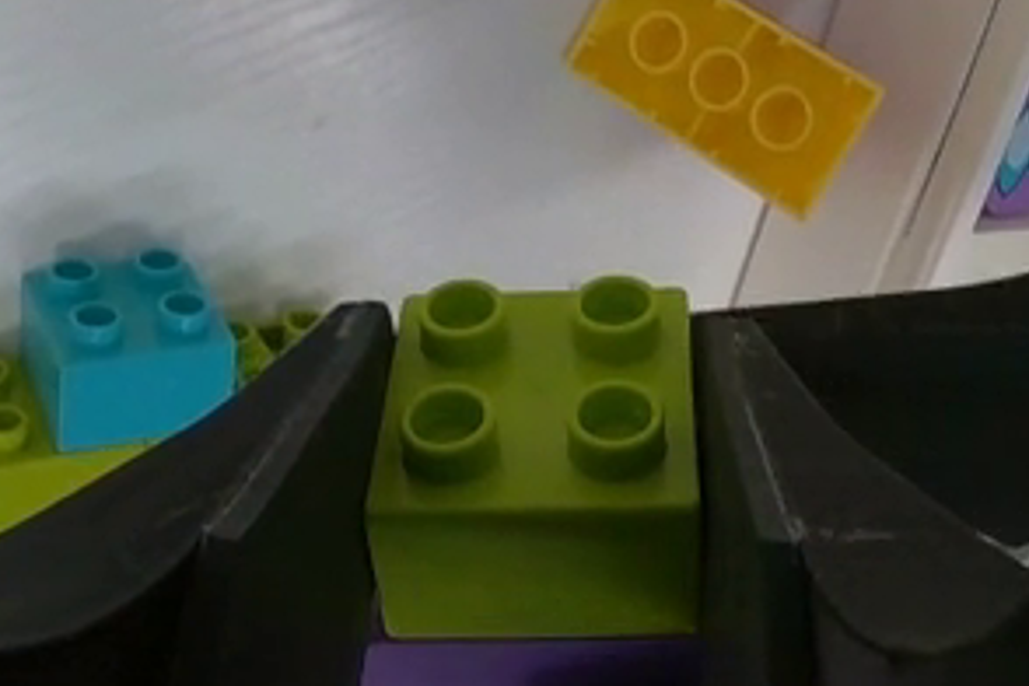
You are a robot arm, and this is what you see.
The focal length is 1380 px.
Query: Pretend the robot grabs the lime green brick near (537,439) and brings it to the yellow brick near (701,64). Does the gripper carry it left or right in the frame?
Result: right
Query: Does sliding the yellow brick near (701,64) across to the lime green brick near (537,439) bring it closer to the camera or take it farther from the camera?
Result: closer
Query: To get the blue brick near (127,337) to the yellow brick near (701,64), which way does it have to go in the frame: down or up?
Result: up
